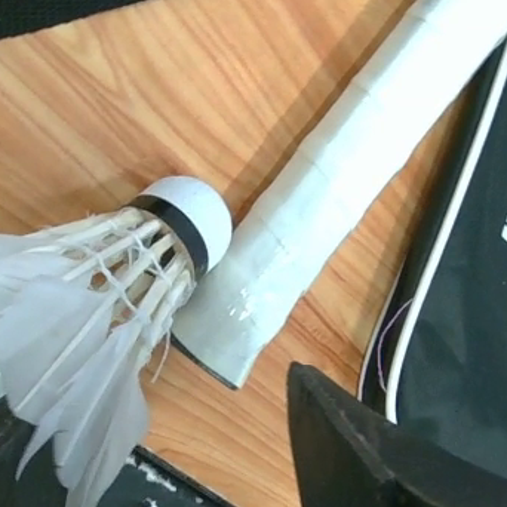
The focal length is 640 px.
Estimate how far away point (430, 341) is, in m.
0.208
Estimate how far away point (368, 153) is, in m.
0.167
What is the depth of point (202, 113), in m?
0.173
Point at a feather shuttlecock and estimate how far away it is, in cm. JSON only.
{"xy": [25, 319], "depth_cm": 11.4}
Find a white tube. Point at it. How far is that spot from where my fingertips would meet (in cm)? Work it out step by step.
Where the fingertips would meet: pixel (162, 379), depth ≈ 14.9 cm
White tube: pixel (358, 146), depth ≈ 16.6 cm
Forward = object depth − fingertip depth = 16.6 − 14.9 = 1.7 cm
Right of the fingertips ≈ 5.0 cm
Down from the fingertips ≈ -5.9 cm
Straight-line distance = √(forward² + right² + down²) = √(1.7² + 5.0² + (-5.9)²) = 7.9 cm
